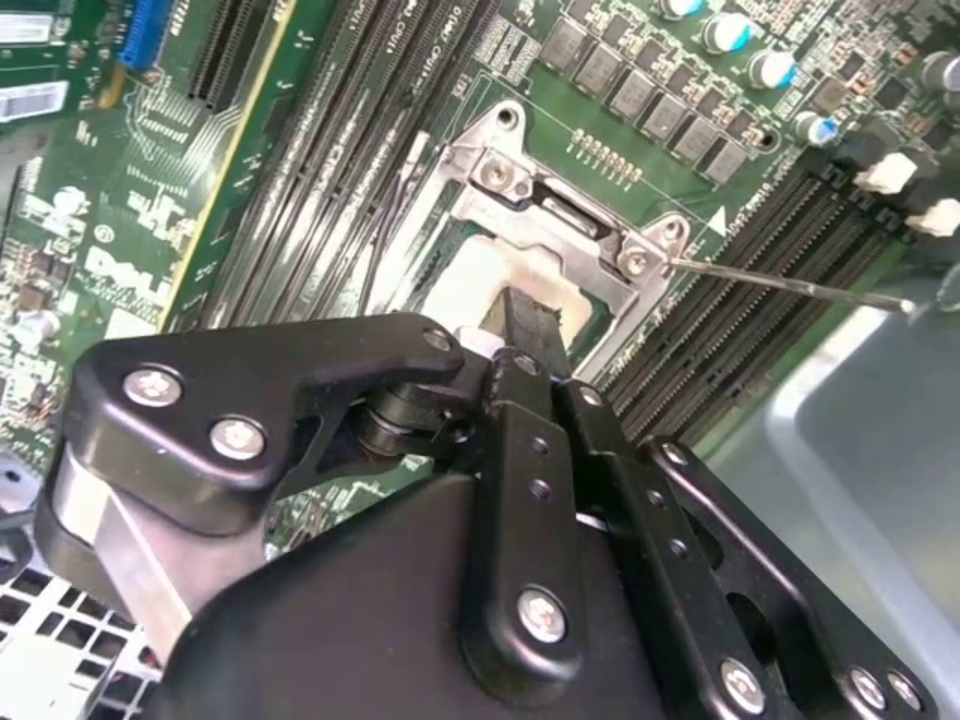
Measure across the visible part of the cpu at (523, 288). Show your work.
Real span ≈ 4.3 cm
Endpoints: (436, 280), (584, 294)
Span in pixels = √((584 − 436)² + (294 − 280)²) = 149 px
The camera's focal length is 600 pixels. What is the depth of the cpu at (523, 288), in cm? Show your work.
Depth = focal length × real span / span in pixels = 600 × 4.3 / 149 = 17.3 cm
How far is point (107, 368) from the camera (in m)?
0.068
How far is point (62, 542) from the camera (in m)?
0.074
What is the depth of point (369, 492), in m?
0.220
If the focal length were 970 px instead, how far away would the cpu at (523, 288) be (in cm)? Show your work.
Depth = focal length × real span / span in pixels = 970 × 4.3 / 149 = 28.0 cm
